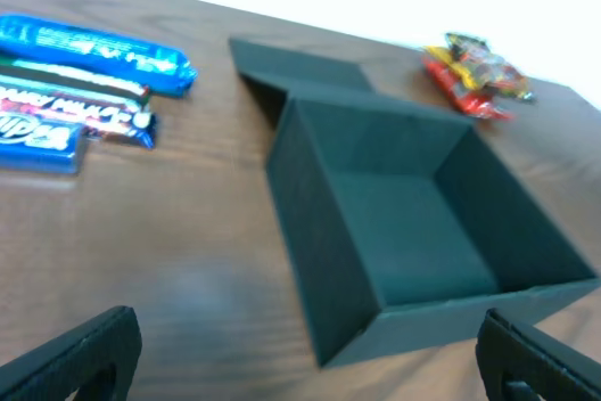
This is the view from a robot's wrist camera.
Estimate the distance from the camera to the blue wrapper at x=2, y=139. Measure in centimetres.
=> 24.2 centimetres
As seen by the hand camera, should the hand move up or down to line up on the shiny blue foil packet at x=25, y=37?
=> up
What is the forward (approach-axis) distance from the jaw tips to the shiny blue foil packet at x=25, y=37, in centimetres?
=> 25.2 centimetres
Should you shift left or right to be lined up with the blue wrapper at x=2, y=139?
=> left
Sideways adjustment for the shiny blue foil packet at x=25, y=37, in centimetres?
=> left: 22.7 centimetres
